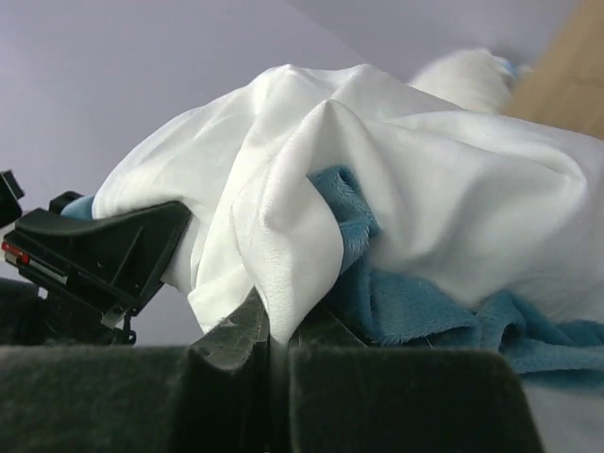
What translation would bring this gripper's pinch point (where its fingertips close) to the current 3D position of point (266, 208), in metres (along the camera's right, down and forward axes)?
(-0.005, -0.025, -0.049)

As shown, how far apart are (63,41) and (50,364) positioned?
0.804 metres

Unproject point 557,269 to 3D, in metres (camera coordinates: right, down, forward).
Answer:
(0.094, 0.015, 0.136)

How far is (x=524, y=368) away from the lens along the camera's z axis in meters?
0.122

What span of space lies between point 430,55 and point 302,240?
0.790 m

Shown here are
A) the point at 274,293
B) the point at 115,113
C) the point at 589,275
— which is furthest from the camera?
the point at 115,113

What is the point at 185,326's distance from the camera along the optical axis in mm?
864

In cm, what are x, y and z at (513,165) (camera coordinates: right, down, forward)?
(7.4, -2.3, 13.1)

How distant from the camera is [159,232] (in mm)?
237

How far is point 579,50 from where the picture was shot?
320 millimetres

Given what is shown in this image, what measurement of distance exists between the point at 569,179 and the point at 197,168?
0.593 feet

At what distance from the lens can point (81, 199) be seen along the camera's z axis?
27.2 centimetres

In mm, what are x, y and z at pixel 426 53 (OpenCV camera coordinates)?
(250, -363, 757)

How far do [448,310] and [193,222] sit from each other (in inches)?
6.59

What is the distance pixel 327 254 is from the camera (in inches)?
3.93

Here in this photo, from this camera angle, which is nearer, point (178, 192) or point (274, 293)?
point (274, 293)

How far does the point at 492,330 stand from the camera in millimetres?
122

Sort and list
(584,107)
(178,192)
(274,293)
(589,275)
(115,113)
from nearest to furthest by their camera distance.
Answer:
(274,293) → (589,275) → (178,192) → (584,107) → (115,113)

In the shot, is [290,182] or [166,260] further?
[166,260]

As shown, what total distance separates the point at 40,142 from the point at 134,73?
21.2 centimetres

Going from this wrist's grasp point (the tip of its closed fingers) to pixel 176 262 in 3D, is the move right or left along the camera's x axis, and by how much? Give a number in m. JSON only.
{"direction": "left", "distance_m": 0.082}

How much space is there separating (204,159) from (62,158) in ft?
2.008

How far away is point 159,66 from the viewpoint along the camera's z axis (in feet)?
2.338

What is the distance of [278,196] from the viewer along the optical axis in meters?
0.102

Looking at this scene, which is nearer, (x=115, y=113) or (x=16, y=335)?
(x=16, y=335)

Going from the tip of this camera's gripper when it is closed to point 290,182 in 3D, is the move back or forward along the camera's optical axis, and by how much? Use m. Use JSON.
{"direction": "back", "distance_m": 0.044}

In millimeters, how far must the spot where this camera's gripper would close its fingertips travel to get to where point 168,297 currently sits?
758
